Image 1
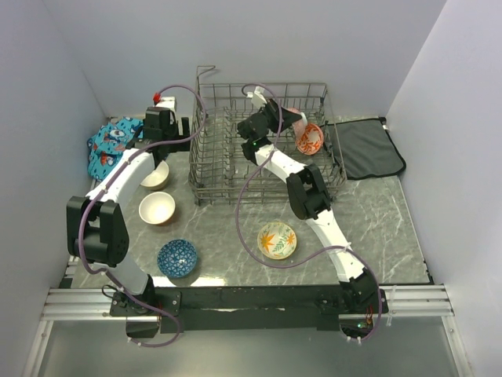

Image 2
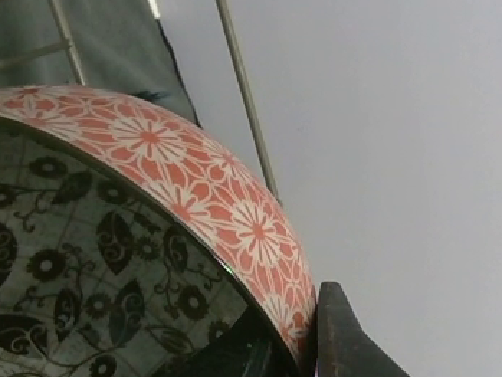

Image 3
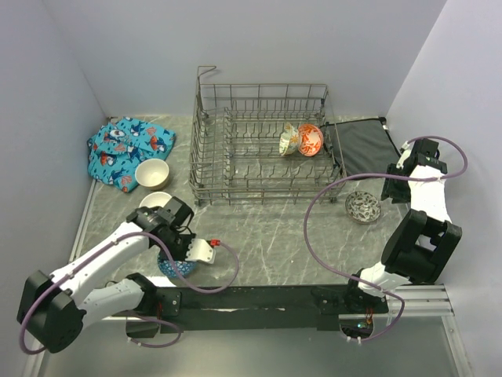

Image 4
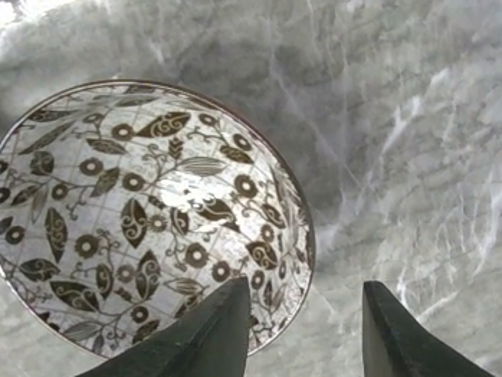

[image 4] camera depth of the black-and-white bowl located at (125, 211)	253mm
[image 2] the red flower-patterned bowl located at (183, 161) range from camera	112mm
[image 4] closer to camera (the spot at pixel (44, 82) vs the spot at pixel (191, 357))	the spot at pixel (191, 357)
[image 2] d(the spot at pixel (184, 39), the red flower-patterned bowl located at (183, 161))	493mm
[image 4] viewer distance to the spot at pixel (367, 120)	234mm
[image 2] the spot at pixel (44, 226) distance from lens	168mm
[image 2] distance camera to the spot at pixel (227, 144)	598mm
